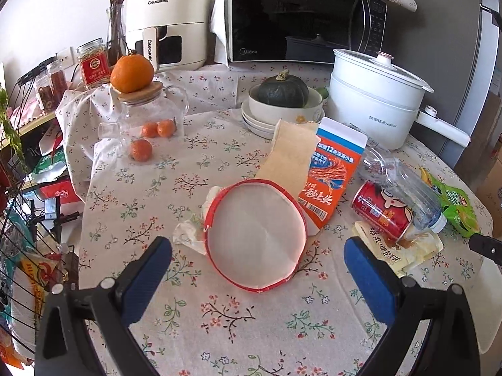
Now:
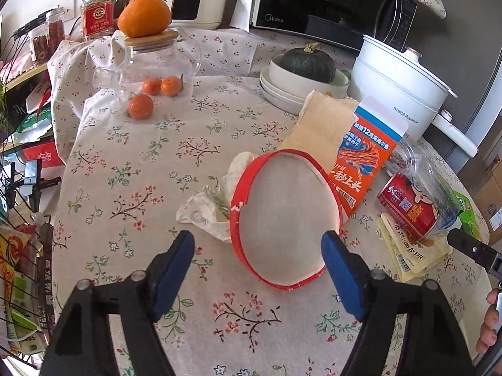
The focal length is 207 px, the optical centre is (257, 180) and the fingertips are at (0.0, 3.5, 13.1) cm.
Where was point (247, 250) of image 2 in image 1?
[217, 261]
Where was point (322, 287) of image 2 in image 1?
[292, 290]
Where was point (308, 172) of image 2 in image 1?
[272, 195]
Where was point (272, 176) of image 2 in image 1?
[238, 202]
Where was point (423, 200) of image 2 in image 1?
[393, 204]
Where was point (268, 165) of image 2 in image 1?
[233, 194]
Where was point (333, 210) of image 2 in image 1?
[298, 225]
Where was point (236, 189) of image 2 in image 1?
[207, 215]
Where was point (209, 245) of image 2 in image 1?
[198, 260]
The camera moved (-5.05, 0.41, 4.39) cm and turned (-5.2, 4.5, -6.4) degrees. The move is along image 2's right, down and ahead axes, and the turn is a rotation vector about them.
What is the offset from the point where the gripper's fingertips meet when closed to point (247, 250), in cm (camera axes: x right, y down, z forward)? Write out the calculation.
In image 1: (217, 261)
Lens distortion: too large to triangulate
Estimated depth ≈ 13.8 cm
Right of the camera ≈ -0.7 cm
Down from the camera ≈ 4.9 cm
From the fingertips = (right, down, depth) - fingertips = (-0.7, 4.9, 13.8) - (0.0, 3.5, 13.1) = (-0.7, 1.4, 0.7) cm
If I closed now, would that point be between the fingertips? maybe
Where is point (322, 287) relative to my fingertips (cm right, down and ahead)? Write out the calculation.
In image 1: (292, 290)
Lens distortion: too large to triangulate
Estimated depth ≈ 16.6 cm
Right of the camera ≈ 6.0 cm
Down from the camera ≈ 9.8 cm
From the fingertips = (right, down, depth) - fingertips = (6.0, 9.8, 16.6) - (0.0, 3.5, 13.1) = (6.0, 6.3, 3.5) cm
If I closed now, would that point be between the fingertips? no
